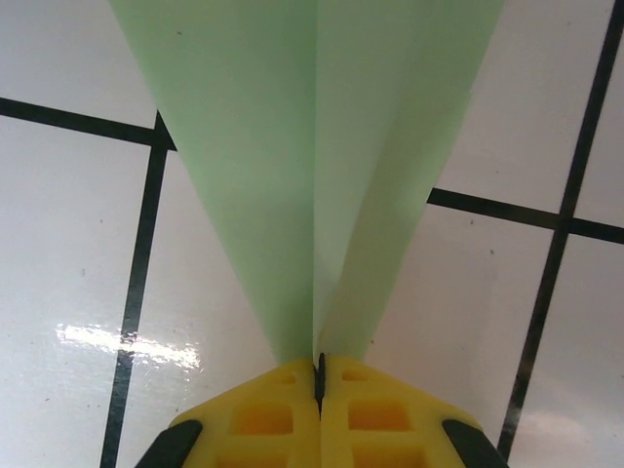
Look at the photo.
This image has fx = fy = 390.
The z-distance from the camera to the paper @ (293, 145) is 4 inches.
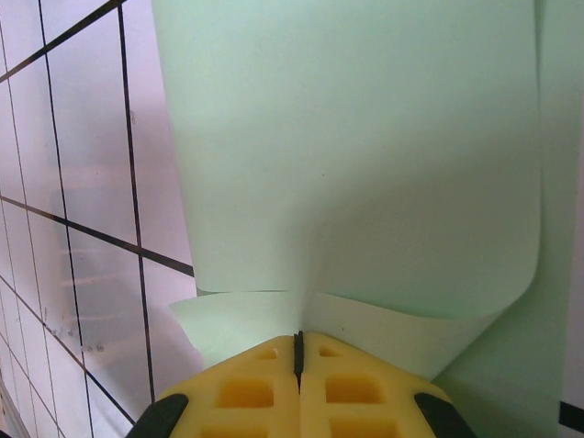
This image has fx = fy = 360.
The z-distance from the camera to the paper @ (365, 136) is 3 inches.
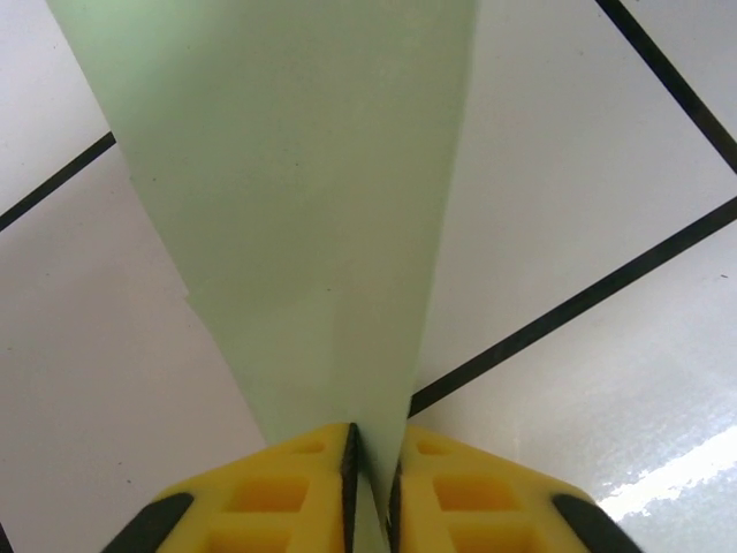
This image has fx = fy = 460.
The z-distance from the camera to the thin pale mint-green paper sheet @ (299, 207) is 4 inches.
